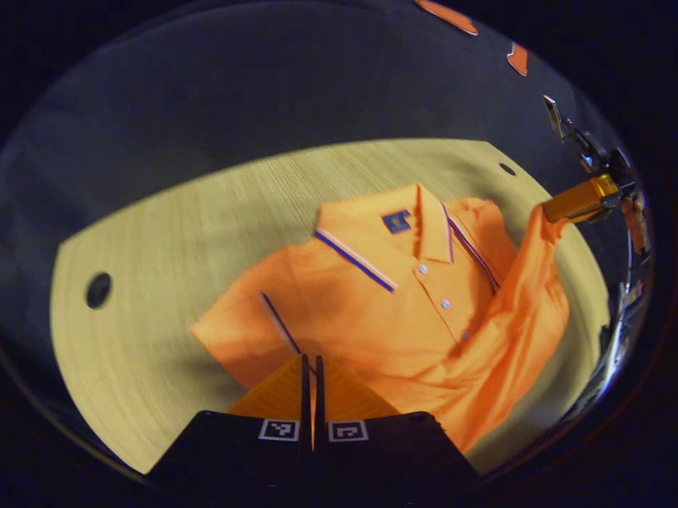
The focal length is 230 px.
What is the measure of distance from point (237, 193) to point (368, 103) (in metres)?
0.259

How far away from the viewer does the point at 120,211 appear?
226 mm

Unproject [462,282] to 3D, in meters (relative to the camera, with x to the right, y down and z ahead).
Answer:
(0.141, 0.035, 0.226)

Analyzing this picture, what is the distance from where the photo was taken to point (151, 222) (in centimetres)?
22.6

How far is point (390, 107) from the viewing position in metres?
0.306

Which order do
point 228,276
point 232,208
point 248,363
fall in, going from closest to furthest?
point 248,363 < point 228,276 < point 232,208

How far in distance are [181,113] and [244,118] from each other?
8.6 centimetres

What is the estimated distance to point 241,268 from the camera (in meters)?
0.208

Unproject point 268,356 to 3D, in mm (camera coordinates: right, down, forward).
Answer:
(-56, 96, 160)

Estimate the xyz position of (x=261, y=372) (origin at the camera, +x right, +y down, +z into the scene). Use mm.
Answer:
(-60, 109, 152)

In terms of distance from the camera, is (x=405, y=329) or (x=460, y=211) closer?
(x=405, y=329)

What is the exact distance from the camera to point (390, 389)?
0.504ft

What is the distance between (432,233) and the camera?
0.820 feet

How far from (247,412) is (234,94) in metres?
0.325

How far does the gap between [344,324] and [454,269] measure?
14.5cm

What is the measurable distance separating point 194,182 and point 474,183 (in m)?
0.485

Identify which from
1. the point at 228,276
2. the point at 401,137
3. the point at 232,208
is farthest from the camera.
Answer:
the point at 401,137

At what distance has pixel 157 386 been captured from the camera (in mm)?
122

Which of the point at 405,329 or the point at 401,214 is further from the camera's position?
the point at 401,214

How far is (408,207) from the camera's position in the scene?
28.0 centimetres

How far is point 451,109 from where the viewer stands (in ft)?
1.136

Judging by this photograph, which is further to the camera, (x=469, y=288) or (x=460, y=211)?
(x=460, y=211)

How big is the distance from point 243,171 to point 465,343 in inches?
14.81
